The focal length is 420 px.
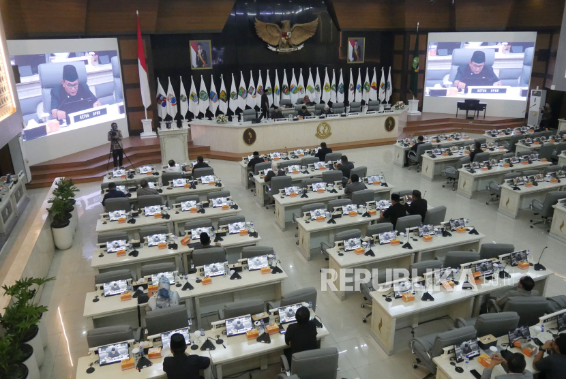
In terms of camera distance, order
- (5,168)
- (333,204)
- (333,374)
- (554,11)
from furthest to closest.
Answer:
(554,11) > (5,168) > (333,204) > (333,374)

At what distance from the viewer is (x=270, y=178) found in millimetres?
10820

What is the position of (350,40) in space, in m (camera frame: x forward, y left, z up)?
(20.33, -3.28, 7.27)

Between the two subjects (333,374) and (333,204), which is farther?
(333,204)

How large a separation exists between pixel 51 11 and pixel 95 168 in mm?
5312

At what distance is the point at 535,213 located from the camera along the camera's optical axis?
35.4 ft

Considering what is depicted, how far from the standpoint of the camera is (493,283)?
6555mm

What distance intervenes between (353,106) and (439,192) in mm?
7487

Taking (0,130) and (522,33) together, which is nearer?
(0,130)

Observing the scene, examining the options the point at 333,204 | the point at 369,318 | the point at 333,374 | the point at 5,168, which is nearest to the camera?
the point at 333,374

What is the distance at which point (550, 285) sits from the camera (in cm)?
776

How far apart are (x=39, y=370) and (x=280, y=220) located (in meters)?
5.72

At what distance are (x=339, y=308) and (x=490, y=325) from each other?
2.53m

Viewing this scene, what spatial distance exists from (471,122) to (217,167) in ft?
41.1

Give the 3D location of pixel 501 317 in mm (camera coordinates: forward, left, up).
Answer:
(5480, -2873, -1690)

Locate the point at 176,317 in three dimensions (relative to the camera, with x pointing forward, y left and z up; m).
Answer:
(5.71, 1.46, -1.75)

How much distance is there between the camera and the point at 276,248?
30.5ft

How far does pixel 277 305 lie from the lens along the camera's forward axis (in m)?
6.33

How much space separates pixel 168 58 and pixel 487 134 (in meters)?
13.2

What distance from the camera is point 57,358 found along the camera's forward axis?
626 centimetres

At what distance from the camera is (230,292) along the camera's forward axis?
21.9 feet

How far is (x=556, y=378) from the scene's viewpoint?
4582mm

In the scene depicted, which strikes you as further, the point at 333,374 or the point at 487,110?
the point at 487,110
